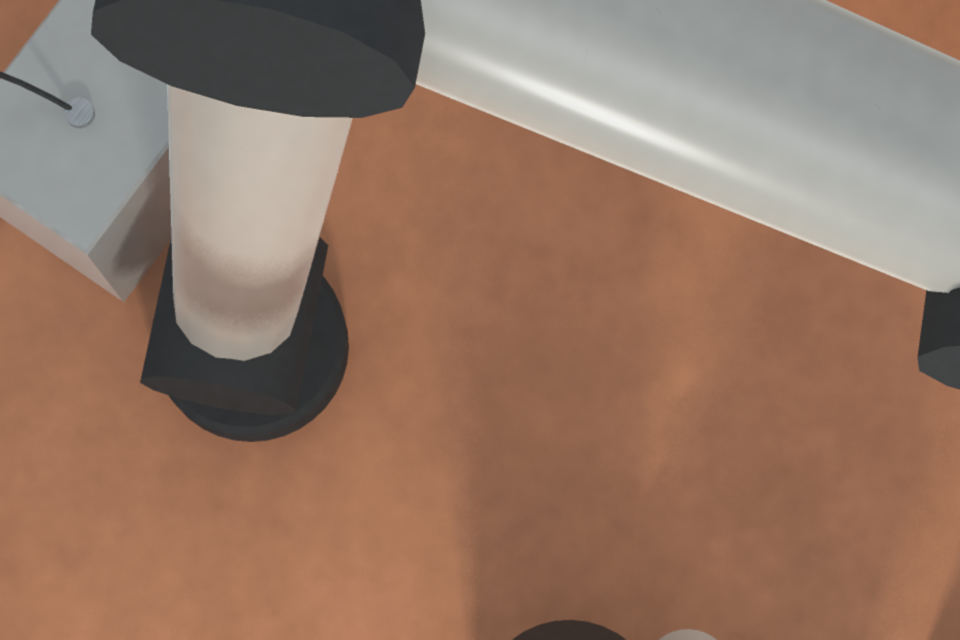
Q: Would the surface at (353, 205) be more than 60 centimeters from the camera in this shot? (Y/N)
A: Y
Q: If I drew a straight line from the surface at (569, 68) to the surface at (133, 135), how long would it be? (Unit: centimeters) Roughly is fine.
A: 62
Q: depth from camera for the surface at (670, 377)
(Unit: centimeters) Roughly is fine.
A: 122
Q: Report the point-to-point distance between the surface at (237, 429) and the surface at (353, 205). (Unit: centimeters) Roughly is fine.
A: 16
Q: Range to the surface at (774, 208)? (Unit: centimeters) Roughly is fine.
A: 59
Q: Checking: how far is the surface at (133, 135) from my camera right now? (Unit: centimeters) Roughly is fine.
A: 113
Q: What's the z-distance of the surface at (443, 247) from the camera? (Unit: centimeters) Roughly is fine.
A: 124
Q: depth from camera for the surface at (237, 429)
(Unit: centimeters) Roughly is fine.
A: 118
